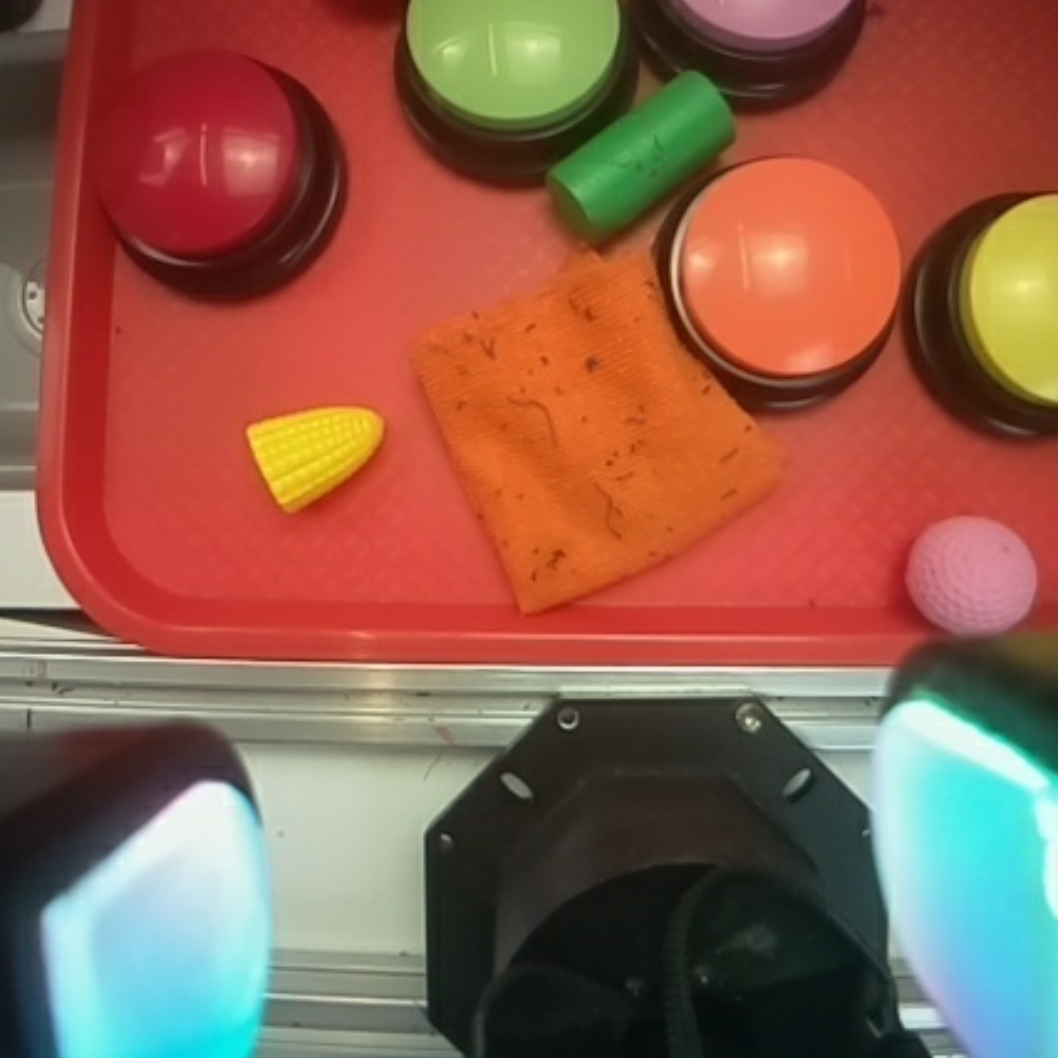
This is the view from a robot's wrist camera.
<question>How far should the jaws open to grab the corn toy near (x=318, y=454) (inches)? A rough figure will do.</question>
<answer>1 inch.</answer>
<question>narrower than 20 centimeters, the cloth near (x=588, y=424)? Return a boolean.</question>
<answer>True</answer>
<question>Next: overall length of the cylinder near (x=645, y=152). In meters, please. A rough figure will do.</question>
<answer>0.07 meters.</answer>
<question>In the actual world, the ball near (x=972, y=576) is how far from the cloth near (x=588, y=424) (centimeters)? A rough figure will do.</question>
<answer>13 centimeters.</answer>
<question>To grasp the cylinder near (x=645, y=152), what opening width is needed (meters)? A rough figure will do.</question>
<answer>0.03 meters.</answer>
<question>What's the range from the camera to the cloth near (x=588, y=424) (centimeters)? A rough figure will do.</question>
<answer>26 centimeters.</answer>
